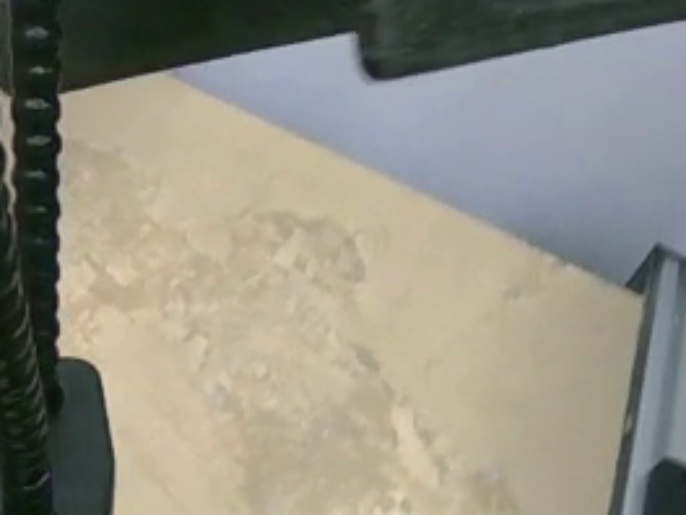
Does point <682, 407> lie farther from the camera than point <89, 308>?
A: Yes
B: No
A
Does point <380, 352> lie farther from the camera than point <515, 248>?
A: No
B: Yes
A
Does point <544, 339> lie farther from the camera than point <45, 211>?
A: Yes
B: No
A
